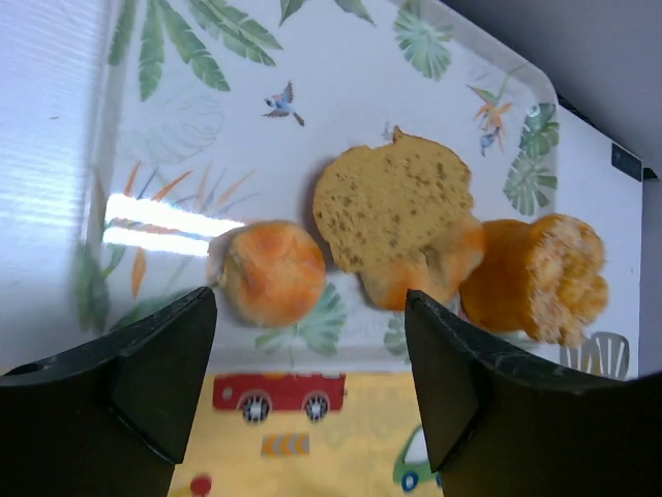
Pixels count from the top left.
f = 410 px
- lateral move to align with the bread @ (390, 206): right by 1.9 inches
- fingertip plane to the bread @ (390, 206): 4.5 inches
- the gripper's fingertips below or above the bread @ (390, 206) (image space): below
